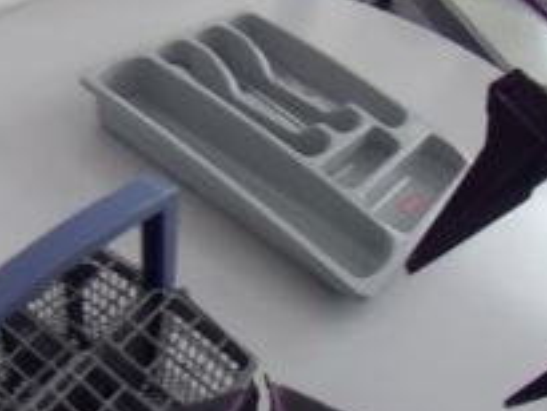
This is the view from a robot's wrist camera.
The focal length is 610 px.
depth of the grey organizer near [217, 180] = 53 cm
camera-to-point at [332, 372] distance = 47 cm
the point at [270, 188] z-depth = 61 cm
the point at [342, 212] range from camera = 57 cm
the point at [406, 345]/the point at [545, 217] closer to camera = the point at [406, 345]
